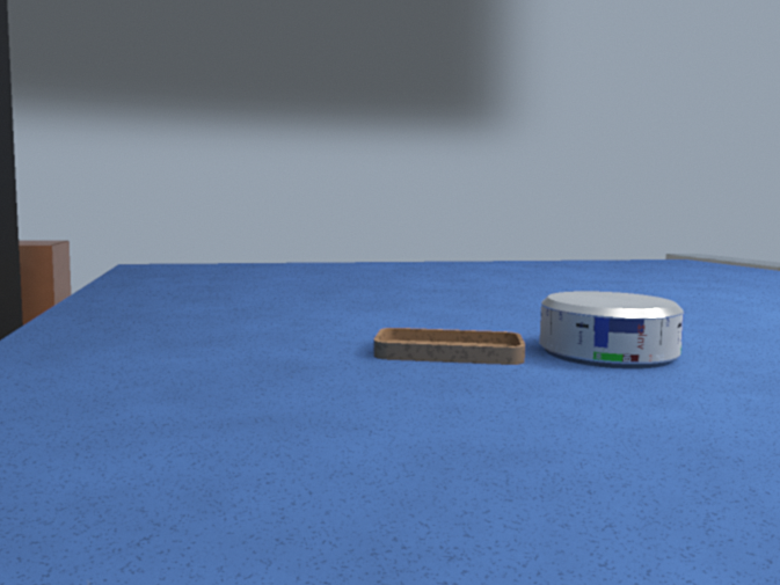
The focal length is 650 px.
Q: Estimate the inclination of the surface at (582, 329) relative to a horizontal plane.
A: 90 degrees
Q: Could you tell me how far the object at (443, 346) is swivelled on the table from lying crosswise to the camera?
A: 6 degrees
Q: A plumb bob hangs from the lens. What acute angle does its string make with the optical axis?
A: 82 degrees
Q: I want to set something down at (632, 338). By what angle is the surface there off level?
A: 90 degrees
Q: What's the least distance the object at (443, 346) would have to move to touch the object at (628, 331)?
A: 1.2 cm
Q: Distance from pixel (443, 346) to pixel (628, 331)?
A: 10.6 cm
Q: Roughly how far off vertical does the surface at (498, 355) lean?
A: 0 degrees
